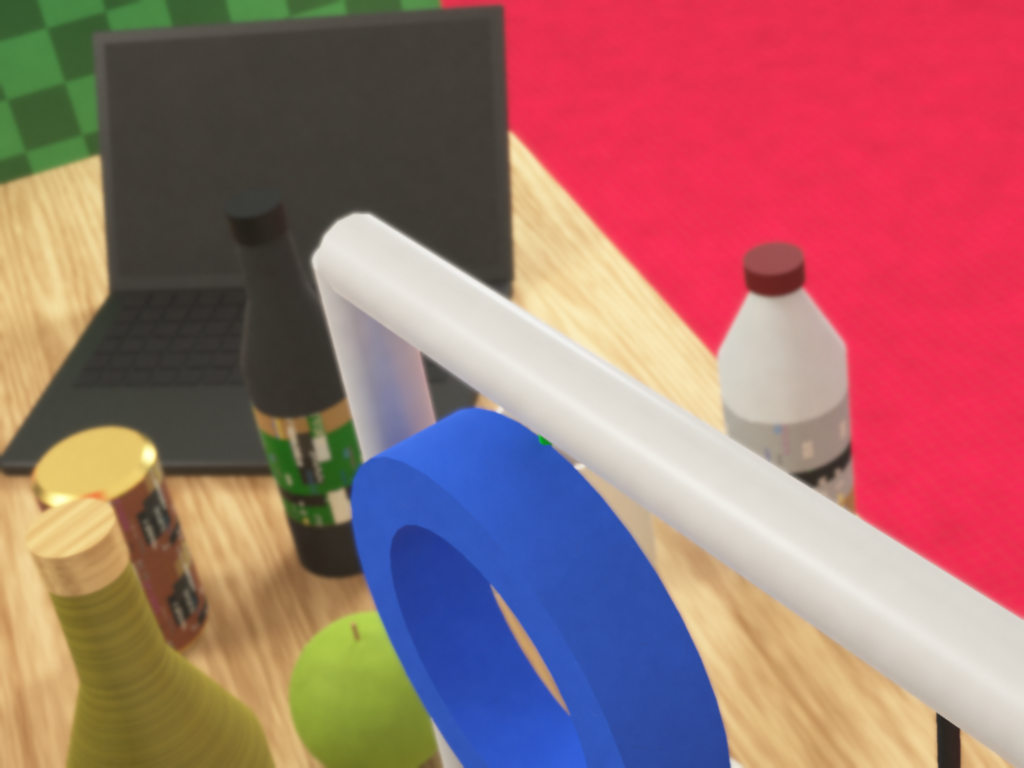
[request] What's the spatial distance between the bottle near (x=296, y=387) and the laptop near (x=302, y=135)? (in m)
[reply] 0.36 metres.
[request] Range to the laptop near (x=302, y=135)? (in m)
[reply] 1.24 metres.
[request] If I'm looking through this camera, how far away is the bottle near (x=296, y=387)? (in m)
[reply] 0.92 metres.
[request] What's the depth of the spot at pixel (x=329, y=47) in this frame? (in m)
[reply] 1.23 metres.
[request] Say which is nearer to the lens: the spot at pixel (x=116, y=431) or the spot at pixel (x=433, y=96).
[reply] The spot at pixel (x=116, y=431).
